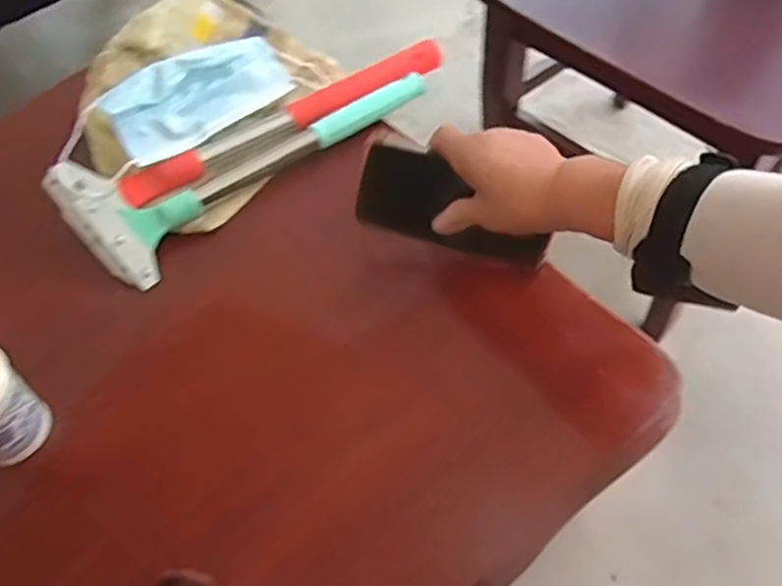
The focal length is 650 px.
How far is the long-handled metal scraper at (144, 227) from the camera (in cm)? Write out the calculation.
Endpoints: (43, 189), (423, 93)
True size ≈ 36.5 cm
Size in pixels = √((423 - 43)² + (189 - 93)²) = 392 px
Depth = focal length × true size / size in pixels = 650 × 36.5 / 392 = 60.5 cm
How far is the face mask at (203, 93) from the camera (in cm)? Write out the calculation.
Endpoints: (115, 139), (272, 49)
True size ≈ 16.8 cm
Size in pixels = √((272 - 115)² + (139 - 49)²) = 181 px
Depth = focal length × true size / size in pixels = 650 × 16.8 / 181 = 60.3 cm
